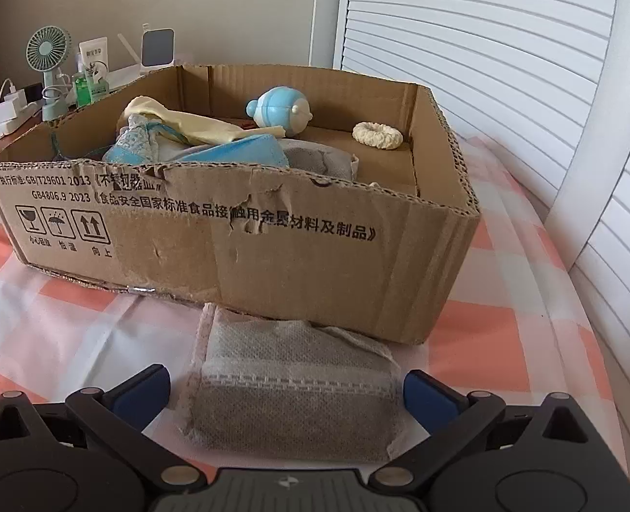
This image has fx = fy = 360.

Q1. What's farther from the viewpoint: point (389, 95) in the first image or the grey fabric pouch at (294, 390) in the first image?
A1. point (389, 95) in the first image

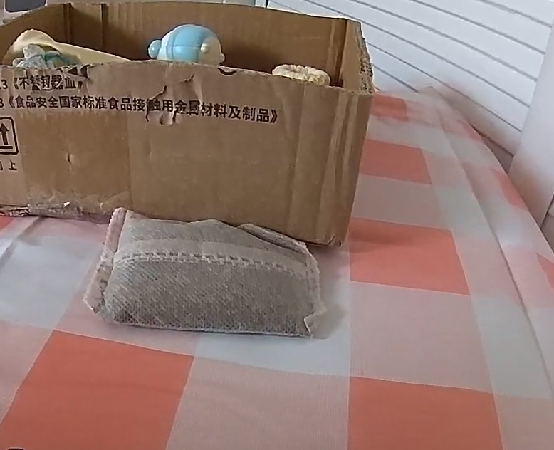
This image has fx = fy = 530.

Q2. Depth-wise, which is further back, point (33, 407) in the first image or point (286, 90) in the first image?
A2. point (286, 90) in the first image

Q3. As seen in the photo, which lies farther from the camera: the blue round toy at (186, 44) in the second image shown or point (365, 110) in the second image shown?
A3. the blue round toy at (186, 44) in the second image shown

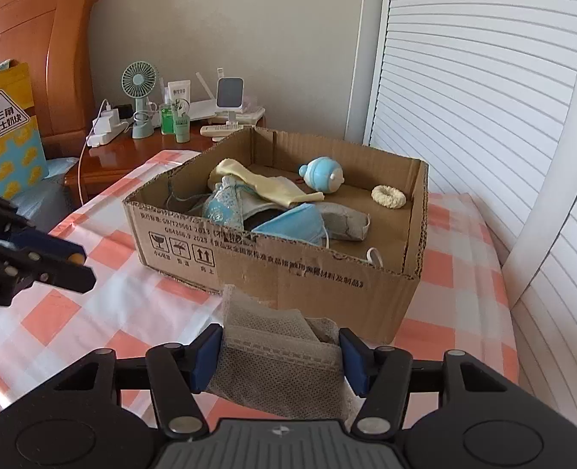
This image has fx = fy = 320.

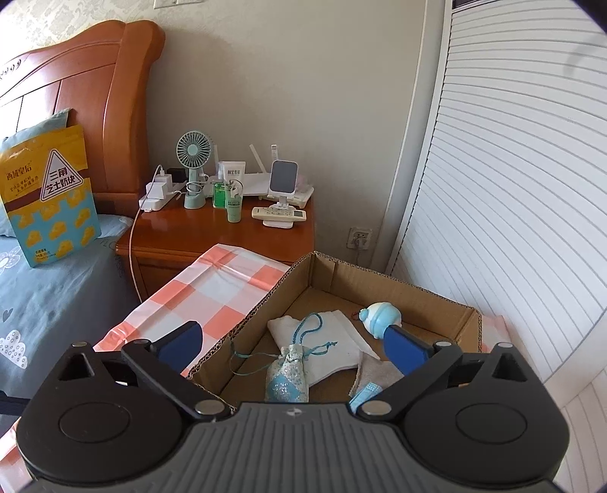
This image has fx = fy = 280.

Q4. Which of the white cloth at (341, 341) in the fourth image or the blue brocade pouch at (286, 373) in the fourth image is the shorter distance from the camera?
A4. the blue brocade pouch

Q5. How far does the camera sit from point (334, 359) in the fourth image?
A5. approximately 28 centimeters

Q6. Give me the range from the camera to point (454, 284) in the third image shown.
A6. approximately 29 centimeters

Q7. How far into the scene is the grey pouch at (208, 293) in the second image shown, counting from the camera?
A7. approximately 19 centimeters

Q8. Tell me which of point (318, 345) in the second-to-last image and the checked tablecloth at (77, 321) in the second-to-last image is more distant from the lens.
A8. the checked tablecloth at (77, 321) in the second-to-last image

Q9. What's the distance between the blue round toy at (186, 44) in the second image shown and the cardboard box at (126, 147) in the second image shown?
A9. approximately 18 centimeters

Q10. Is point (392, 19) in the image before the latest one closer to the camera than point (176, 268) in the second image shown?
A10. nope

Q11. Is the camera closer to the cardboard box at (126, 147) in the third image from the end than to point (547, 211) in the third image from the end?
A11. yep

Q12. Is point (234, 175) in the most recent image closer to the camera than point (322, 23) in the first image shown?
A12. yep

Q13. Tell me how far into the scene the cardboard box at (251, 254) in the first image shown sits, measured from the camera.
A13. approximately 14 centimeters

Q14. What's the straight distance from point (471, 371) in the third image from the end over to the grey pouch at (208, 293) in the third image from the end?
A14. approximately 10 centimeters

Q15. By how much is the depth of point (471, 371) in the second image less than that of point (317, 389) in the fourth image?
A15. 8 centimeters

